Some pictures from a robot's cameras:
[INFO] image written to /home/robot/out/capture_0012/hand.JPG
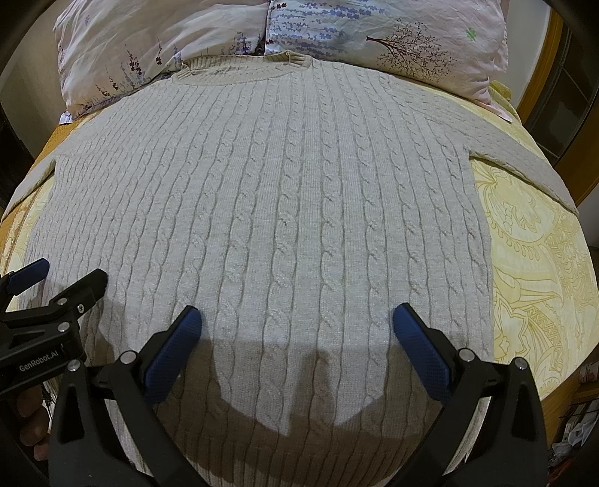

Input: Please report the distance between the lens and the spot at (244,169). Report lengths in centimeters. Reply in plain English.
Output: The distance from the camera to the spot at (244,169) comes out to 16.1cm.
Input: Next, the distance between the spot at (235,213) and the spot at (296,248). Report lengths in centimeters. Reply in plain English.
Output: A string stretched from the spot at (235,213) to the spot at (296,248) would measure 4.7cm.
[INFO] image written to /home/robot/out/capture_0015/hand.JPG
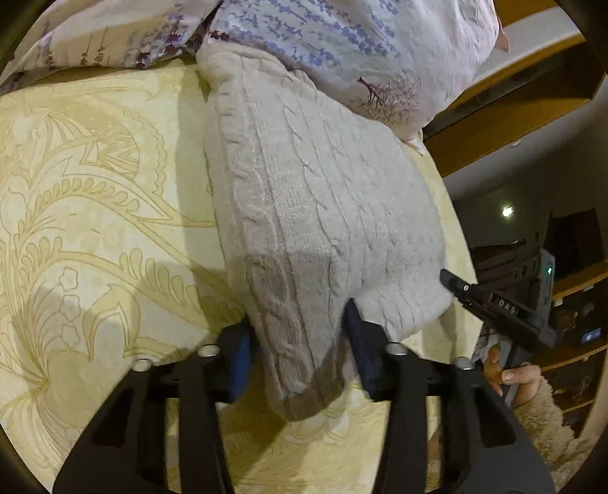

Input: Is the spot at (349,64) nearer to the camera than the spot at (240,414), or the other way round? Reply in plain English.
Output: Of the spot at (240,414) and the spot at (349,64), the camera is closer to the spot at (240,414).
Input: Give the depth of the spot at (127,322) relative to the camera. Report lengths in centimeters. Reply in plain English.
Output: The distance between the lens and the spot at (127,322) is 8.2cm.
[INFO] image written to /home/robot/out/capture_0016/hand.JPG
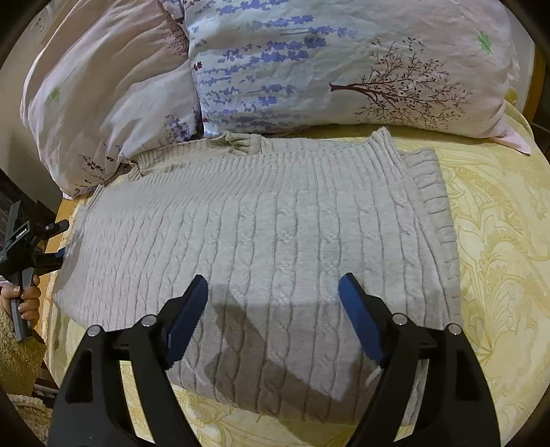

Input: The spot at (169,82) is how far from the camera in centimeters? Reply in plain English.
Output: The spot at (169,82) lies at roughly 18.2cm from the camera.
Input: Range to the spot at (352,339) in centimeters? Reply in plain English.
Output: As far as I can tell, the spot at (352,339) is 9.4cm from the camera.
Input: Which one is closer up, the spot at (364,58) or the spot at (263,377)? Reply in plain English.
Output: Of the spot at (263,377) and the spot at (364,58), the one nearer the lens is the spot at (263,377).
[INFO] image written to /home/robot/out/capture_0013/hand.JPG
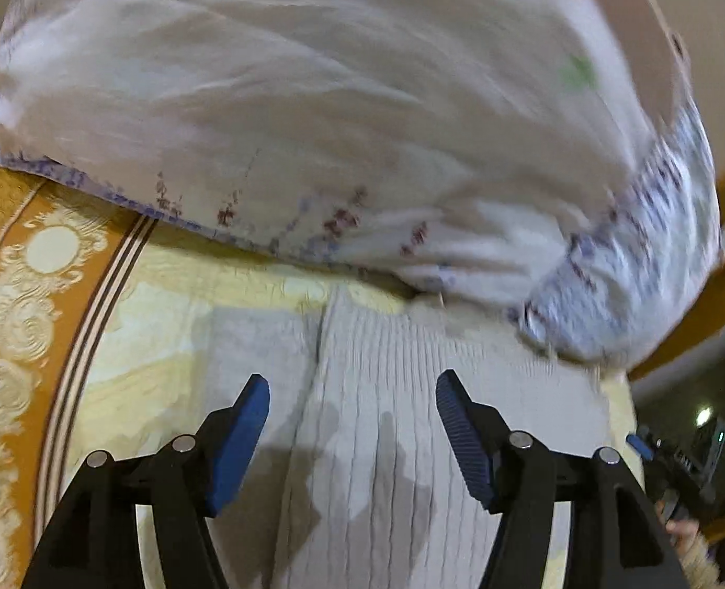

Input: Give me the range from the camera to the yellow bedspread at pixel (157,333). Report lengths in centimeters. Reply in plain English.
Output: From the lens, the yellow bedspread at pixel (157,333) is about 14.5cm away.
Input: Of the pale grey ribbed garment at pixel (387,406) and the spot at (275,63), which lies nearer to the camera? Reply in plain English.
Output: The nearer to the camera, of the pale grey ribbed garment at pixel (387,406) and the spot at (275,63), is the spot at (275,63).
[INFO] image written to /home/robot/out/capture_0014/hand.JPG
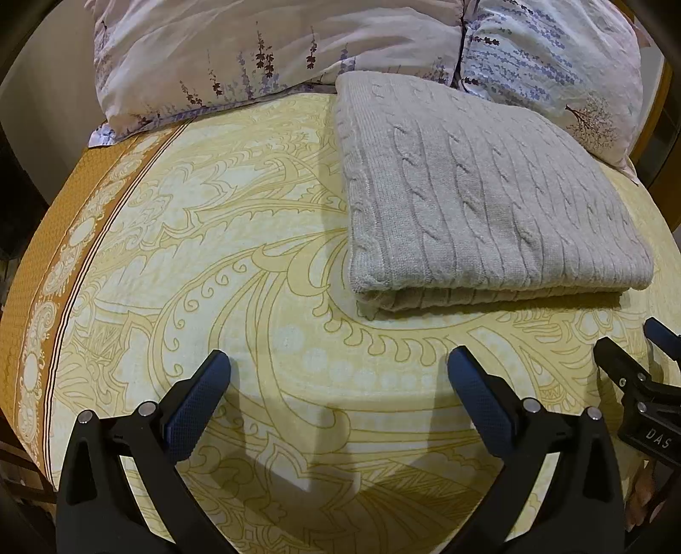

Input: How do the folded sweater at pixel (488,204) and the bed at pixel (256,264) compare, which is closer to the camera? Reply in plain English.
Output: When the folded sweater at pixel (488,204) and the bed at pixel (256,264) are compared by distance to the camera, the closer is the folded sweater.
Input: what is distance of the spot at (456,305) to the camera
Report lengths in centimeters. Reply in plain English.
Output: The spot at (456,305) sits 11.8cm from the camera.
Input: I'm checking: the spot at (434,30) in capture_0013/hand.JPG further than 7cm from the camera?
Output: Yes.
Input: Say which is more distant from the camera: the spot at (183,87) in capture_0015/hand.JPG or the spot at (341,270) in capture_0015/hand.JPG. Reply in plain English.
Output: Comparing the spot at (341,270) in capture_0015/hand.JPG and the spot at (183,87) in capture_0015/hand.JPG, the more distant object is the spot at (183,87) in capture_0015/hand.JPG.
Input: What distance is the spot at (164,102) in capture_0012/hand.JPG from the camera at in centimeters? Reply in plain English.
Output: The range from the camera to the spot at (164,102) in capture_0012/hand.JPG is 22.2cm.
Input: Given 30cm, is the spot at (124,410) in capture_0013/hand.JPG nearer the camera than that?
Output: Yes.
